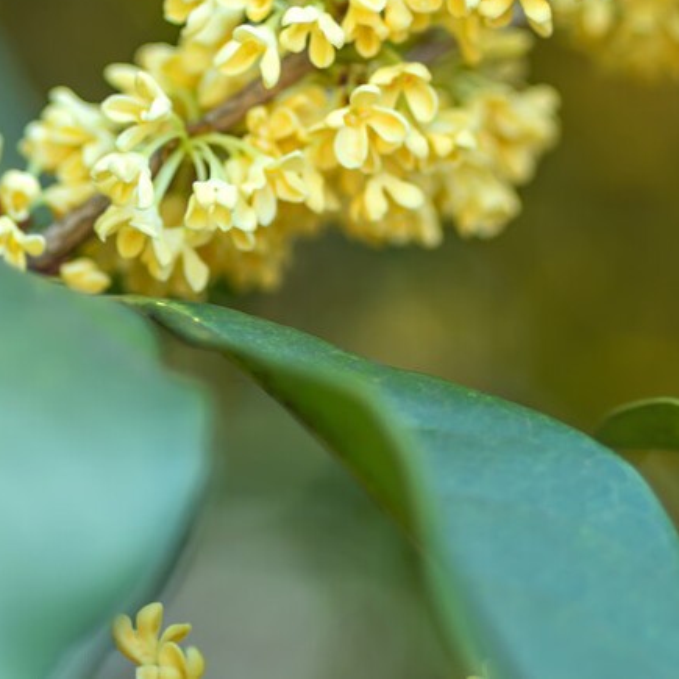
> How far is it from the brown branch at (202,127) over to the osmanthus sprig at (395,25)?
A: 0.3 centimeters
B: 1.1 centimeters
C: 2.2 centimeters
D: 0.6 centimeters
C
